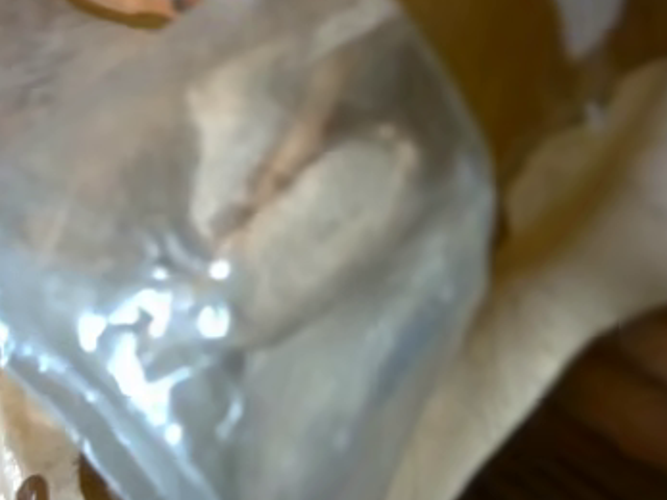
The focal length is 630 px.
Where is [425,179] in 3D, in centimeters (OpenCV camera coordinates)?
(1.2, -1.0, 8.9)

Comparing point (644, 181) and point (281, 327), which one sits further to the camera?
point (281, 327)

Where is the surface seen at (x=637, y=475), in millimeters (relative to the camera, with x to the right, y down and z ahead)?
(35, 26, 78)

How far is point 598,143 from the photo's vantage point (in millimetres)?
76

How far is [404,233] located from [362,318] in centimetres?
1.3

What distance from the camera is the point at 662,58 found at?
2.73 inches

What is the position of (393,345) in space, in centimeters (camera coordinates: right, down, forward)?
(0.8, 1.3, 8.9)

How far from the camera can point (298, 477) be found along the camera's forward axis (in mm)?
89

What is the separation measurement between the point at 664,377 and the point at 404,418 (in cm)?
3.3

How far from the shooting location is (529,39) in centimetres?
7.9

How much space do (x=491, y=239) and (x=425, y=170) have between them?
0.013m

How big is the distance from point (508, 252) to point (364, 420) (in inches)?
1.19

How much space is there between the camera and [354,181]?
0.295ft

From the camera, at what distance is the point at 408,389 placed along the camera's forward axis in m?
0.090

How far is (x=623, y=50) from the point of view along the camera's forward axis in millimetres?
72

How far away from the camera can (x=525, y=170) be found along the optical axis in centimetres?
8.3

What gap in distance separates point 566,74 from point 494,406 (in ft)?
0.142

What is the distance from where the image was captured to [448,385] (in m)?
0.091

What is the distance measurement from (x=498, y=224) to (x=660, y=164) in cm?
2.1
